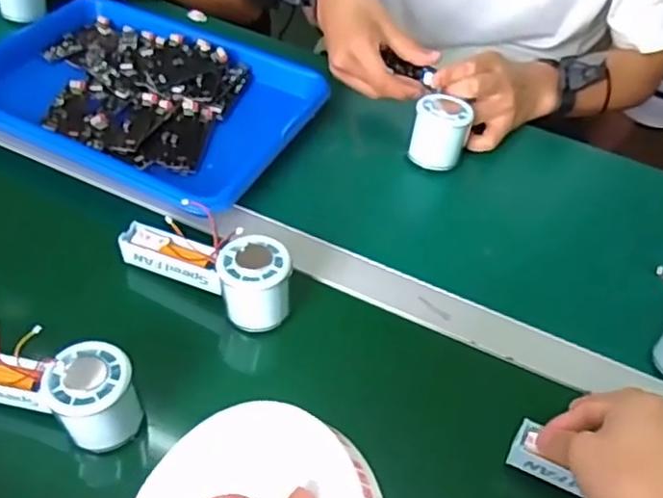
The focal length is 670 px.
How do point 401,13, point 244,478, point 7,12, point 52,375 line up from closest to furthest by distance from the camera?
point 244,478
point 52,375
point 7,12
point 401,13

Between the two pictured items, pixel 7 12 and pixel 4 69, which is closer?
pixel 4 69

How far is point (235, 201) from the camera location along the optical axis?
2.015 feet

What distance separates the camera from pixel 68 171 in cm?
63.0

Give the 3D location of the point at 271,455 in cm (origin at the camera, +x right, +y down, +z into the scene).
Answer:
(-2.6, 8.8, 27.8)

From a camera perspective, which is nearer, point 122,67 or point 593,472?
point 593,472

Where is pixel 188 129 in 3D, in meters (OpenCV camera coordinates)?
(-0.146, -0.120, 0.687)

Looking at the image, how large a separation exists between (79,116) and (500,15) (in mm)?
573

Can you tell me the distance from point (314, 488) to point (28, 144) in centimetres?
52.6

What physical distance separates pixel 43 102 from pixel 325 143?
295 mm

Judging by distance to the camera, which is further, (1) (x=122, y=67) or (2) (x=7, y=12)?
(2) (x=7, y=12)

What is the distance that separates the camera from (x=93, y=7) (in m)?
0.818

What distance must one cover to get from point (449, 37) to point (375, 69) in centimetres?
34.1

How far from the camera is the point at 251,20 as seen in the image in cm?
102.2

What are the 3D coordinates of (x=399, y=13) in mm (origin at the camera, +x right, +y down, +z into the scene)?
(97, -337, 1005)

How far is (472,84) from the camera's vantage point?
2.287ft

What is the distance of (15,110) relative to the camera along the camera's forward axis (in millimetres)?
677

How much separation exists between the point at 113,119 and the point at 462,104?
35.5cm

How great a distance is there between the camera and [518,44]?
96.7cm

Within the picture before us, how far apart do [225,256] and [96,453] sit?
177 millimetres

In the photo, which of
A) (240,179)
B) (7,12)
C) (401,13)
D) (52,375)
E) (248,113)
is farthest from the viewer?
(401,13)

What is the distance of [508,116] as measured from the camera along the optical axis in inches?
28.96

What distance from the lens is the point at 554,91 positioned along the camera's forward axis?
790 mm
